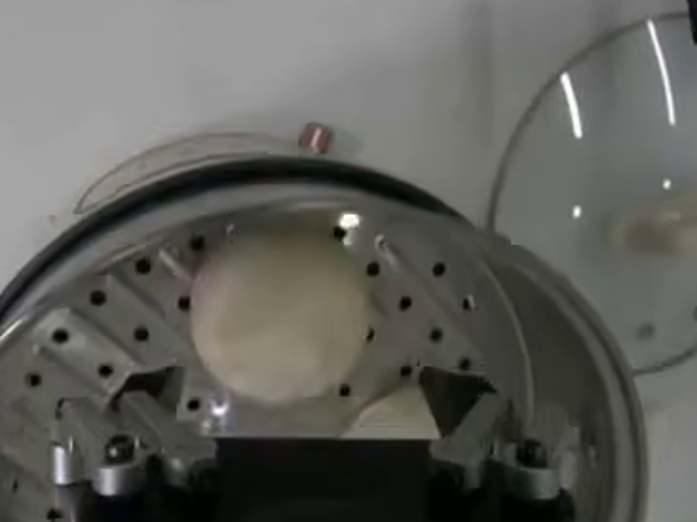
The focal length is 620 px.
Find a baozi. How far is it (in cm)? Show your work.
Position in the image: (272, 335)
Edge pixels: (190, 316), (367, 316)
Apparent size = 367 − 190 = 177 px
True size ≈ 7.2 cm
Distance = focal length × true size ÷ apparent size = 620 × 7.2 ÷ 177 = 25.2 cm
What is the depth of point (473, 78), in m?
0.426
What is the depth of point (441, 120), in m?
0.429
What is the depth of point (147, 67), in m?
0.378
